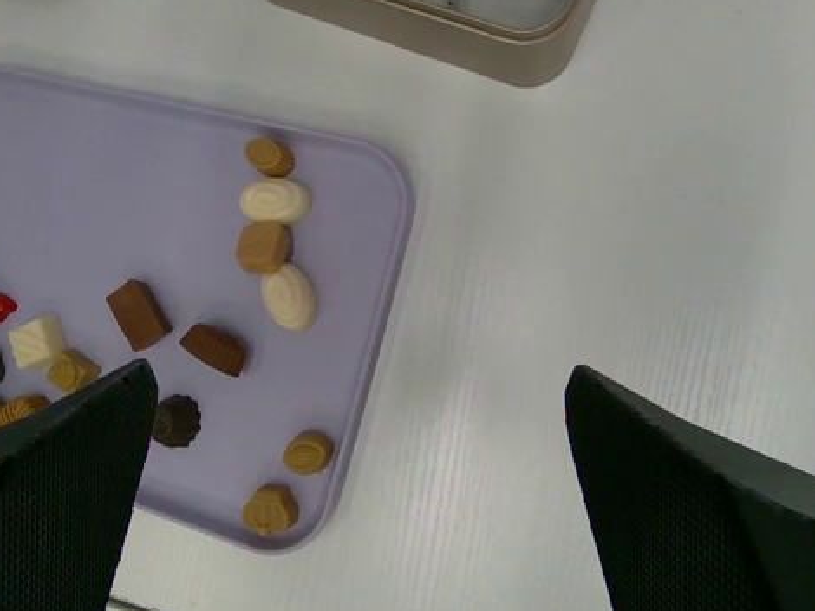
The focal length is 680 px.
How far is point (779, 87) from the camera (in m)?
0.317
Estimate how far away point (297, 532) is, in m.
0.354
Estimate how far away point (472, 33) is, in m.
0.305
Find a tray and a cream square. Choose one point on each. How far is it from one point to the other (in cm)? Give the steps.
Tray: pixel (92, 188), depth ~ 39.9 cm
Cream square: pixel (39, 341), depth ~ 38.5 cm
Gap across the image ~ 9.3 cm
Depth gap = 39.9 - 38.5 = 1.4 cm
Straight-line distance = sqrt(gap across the image**2 + depth gap**2) = sqrt(9.3**2 + 1.4**2) = 9.4 cm
